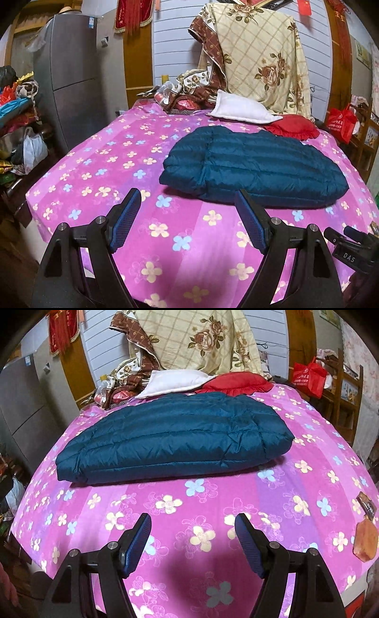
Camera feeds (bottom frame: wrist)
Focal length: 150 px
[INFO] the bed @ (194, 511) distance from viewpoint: 23 centimeters
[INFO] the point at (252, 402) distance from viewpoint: 29 centimeters
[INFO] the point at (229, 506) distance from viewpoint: 23 centimeters
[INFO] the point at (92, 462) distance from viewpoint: 26 centimeters
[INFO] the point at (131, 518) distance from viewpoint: 24 centimeters
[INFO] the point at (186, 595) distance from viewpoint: 15 centimeters
